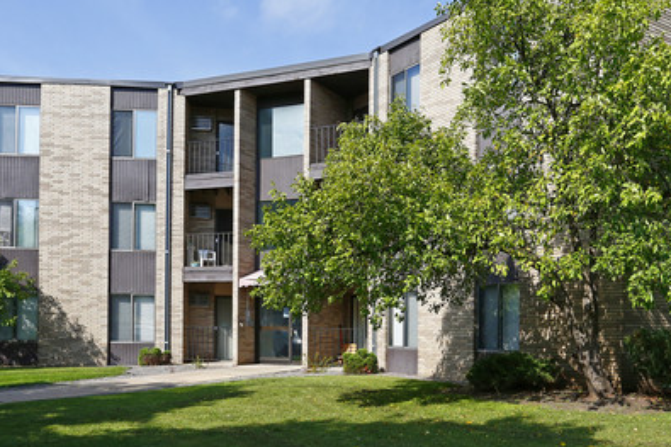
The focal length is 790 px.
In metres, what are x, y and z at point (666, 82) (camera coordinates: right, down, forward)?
(5.03, -2.14, 11.58)

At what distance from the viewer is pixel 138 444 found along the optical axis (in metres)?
11.1

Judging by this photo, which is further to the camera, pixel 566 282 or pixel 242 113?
pixel 242 113

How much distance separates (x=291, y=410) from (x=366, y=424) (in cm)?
223

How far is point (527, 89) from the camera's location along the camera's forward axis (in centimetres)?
1409

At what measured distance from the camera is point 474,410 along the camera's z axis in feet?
46.9

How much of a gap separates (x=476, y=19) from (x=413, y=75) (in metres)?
8.60

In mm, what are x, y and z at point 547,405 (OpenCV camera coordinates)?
(3925, 3353, 14561)

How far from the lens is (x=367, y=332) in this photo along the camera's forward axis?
81.9 feet

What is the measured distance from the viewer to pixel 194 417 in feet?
45.7

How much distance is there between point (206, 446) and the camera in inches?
429

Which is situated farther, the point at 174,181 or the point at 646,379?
the point at 174,181

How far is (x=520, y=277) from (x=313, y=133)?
32.6 feet

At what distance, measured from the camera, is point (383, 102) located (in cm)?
2364

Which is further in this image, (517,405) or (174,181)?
(174,181)

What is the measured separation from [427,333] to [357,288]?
23.0 ft

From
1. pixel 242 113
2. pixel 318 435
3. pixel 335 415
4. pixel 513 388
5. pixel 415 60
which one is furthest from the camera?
pixel 242 113

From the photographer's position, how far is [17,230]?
28.3 meters

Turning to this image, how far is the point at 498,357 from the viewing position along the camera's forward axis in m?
16.6

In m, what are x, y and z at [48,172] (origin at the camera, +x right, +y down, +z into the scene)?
(-9.89, -1.80, 28.27)

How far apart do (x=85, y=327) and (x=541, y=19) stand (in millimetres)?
20108

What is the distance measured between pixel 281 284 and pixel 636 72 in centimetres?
712

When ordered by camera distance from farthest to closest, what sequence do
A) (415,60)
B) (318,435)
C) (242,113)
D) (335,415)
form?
(242,113) > (415,60) > (335,415) > (318,435)
